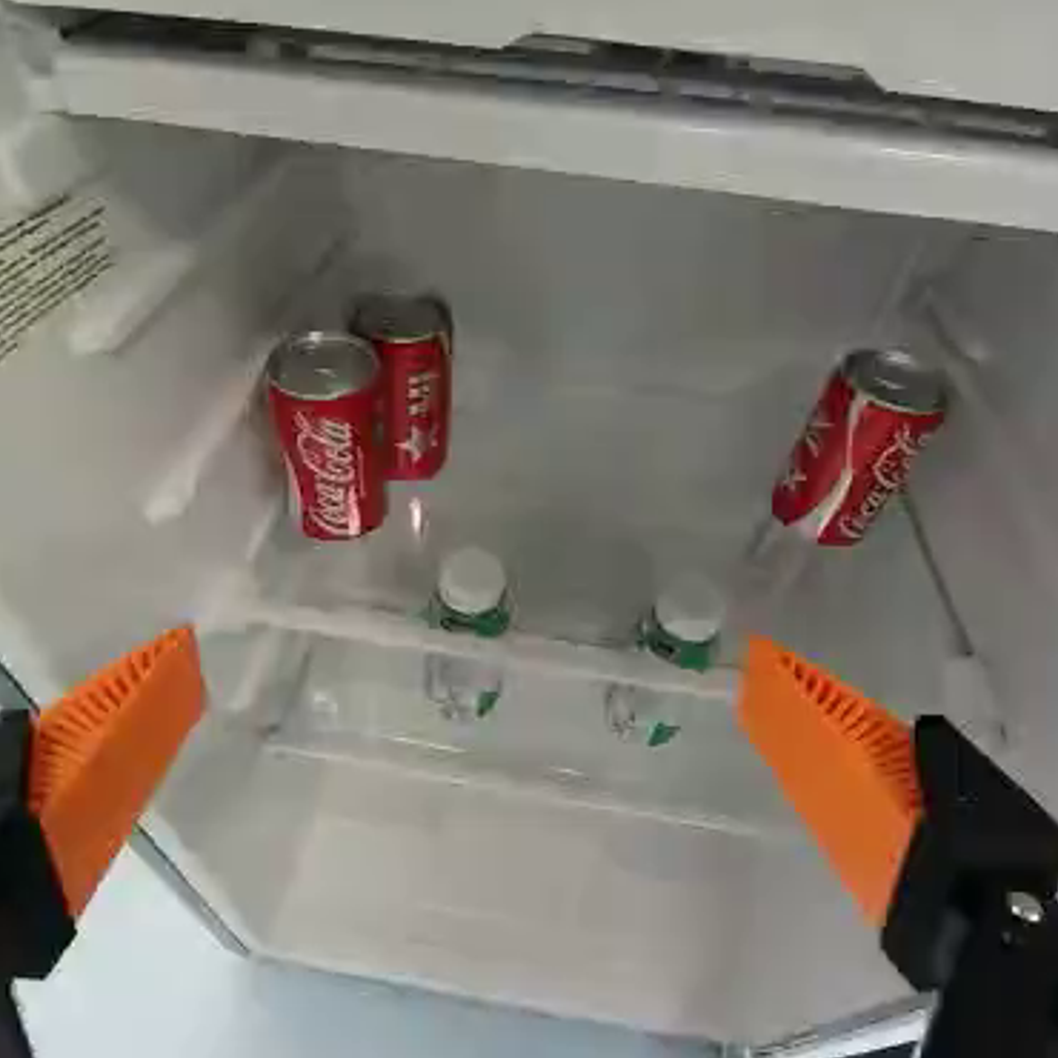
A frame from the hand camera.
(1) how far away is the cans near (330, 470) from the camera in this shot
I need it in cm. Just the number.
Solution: 34.3
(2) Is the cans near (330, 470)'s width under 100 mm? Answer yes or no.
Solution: Yes
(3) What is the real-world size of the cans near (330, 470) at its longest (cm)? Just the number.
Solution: 11.3
